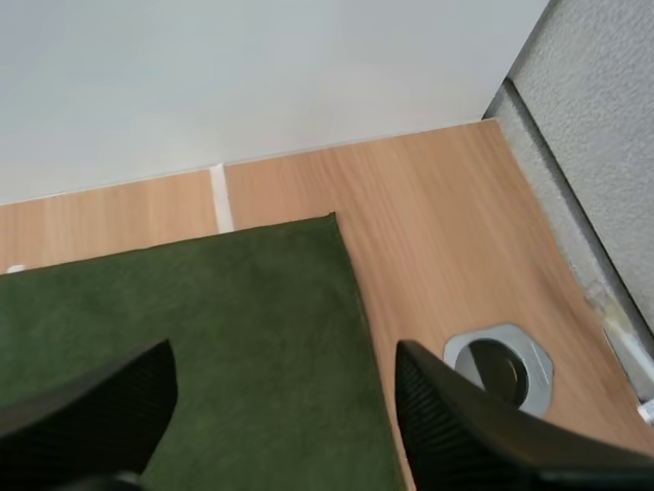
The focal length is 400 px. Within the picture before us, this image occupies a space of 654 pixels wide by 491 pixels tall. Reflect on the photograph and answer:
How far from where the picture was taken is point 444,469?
0.08 metres

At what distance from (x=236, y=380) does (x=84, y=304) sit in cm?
12.7

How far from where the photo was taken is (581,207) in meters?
0.30

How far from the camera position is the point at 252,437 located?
25.8cm

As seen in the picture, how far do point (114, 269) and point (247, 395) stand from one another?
0.454ft

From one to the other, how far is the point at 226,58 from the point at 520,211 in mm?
248

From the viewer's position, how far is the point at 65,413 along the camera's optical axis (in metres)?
0.07

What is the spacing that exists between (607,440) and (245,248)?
28.5cm

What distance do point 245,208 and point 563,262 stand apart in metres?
0.25

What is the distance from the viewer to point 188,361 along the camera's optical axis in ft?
0.90

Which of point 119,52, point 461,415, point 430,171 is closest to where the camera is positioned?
point 461,415

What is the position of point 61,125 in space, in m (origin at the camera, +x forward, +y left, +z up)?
(0.251, 0.173, 0.079)

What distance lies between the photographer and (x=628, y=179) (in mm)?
250

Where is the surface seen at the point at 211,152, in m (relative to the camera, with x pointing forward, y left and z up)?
(0.313, 0.096, 0.076)

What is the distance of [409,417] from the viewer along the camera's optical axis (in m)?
0.10

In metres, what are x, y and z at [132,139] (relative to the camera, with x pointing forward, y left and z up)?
(0.278, 0.141, 0.077)

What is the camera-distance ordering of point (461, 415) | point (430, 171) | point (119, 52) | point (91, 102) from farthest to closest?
1. point (430, 171)
2. point (91, 102)
3. point (119, 52)
4. point (461, 415)

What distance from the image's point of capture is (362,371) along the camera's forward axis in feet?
0.90

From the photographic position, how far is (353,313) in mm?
287

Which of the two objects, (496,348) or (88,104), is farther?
(496,348)

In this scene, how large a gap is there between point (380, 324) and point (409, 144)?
6.27 inches

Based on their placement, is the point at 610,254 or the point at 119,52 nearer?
the point at 119,52

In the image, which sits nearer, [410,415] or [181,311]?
[410,415]
